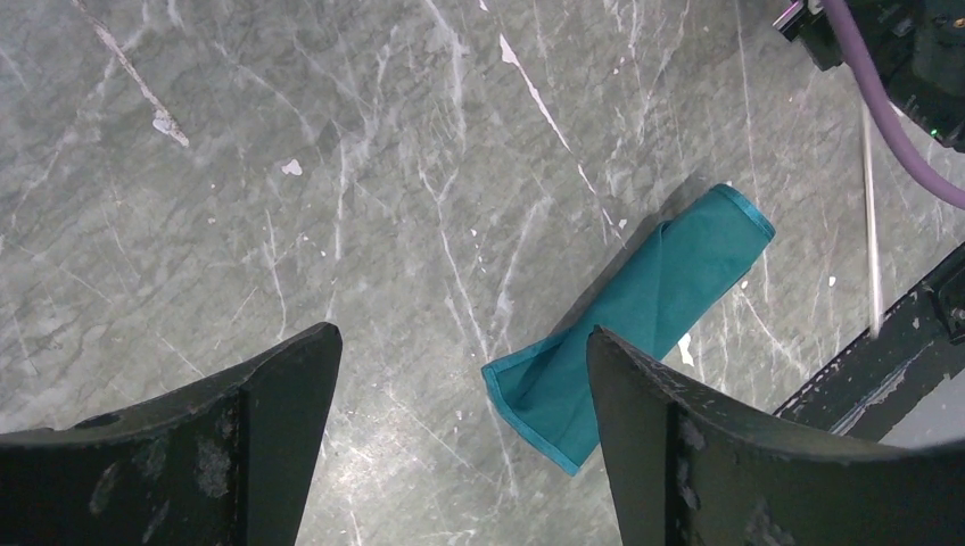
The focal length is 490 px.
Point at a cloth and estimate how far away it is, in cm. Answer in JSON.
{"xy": [698, 253], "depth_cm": 40.0}
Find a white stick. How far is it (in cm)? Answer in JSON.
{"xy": [875, 306], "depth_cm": 50.0}
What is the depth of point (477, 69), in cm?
36.1
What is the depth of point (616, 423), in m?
0.117
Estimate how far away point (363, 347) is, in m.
0.364
